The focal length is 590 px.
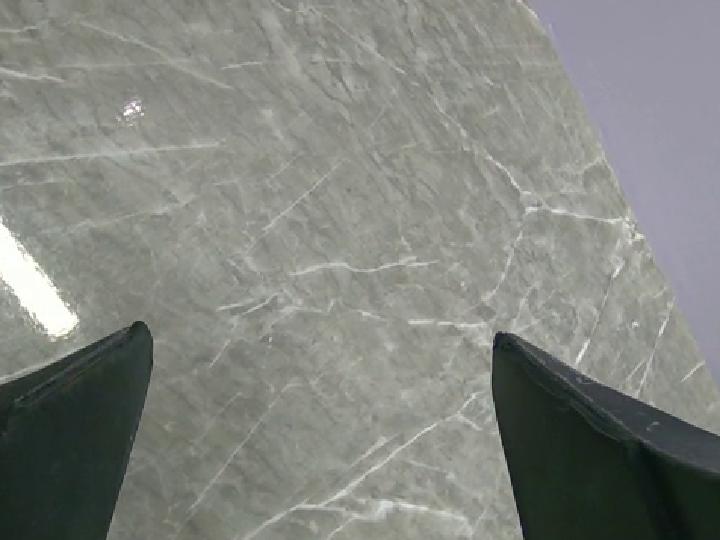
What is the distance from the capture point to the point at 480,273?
0.492 meters

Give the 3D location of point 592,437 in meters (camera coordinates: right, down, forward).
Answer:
(0.035, 0.025, 0.089)

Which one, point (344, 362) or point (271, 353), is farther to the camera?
point (344, 362)

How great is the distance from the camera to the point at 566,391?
0.103 meters

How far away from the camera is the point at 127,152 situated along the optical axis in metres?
0.331

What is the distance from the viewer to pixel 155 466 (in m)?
0.316

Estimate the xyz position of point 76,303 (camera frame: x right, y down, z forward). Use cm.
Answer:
(-14.8, 1.7, 30.3)

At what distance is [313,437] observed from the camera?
37.7 cm

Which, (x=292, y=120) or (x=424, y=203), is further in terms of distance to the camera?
(x=424, y=203)

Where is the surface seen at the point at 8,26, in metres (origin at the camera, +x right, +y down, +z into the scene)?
(-0.184, -0.128, 0.302)

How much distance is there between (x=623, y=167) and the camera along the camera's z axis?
2.082ft

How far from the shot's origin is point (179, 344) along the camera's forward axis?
1.093 feet

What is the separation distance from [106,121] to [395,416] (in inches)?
10.51

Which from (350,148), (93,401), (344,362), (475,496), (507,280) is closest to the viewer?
(93,401)

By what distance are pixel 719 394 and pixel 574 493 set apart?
74.3 centimetres

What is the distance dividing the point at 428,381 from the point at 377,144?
18.1cm

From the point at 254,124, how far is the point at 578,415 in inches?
12.89

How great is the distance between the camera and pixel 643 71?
56.9cm

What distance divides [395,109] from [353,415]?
232 millimetres

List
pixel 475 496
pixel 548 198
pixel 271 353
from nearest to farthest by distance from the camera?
pixel 271 353 → pixel 475 496 → pixel 548 198

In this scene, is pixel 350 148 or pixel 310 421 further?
pixel 350 148

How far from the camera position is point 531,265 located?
53.3cm

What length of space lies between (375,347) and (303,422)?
0.251 feet
